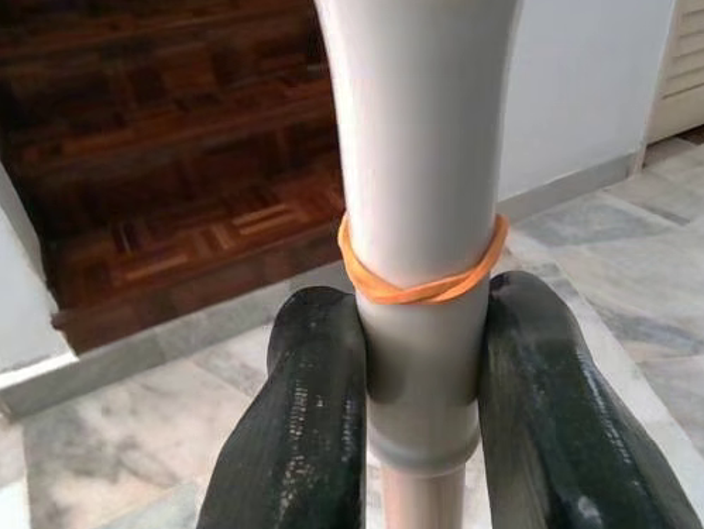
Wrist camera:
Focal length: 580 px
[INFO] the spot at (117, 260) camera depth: 117.5 cm
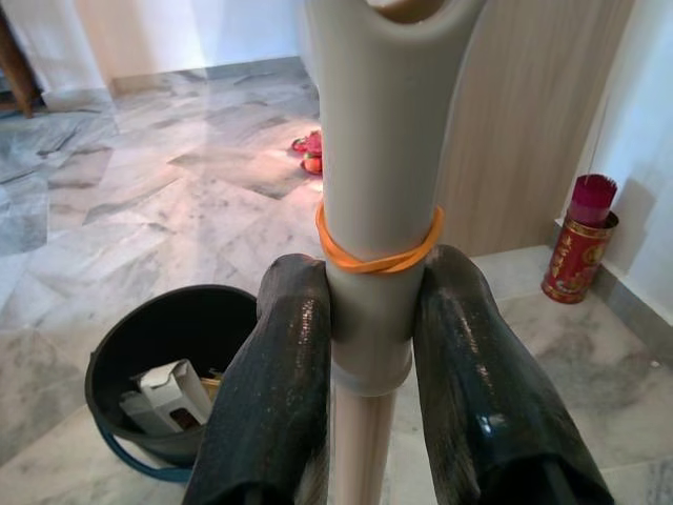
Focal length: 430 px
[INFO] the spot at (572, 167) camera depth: 106.9 cm
